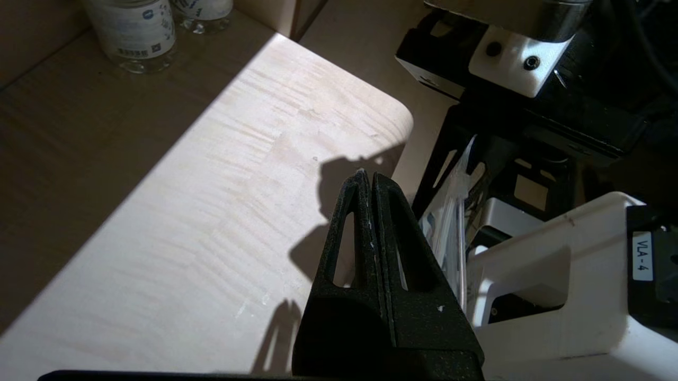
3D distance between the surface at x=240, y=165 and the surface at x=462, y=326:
0.298 m
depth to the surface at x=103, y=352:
0.245 m
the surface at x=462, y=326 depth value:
0.074 m
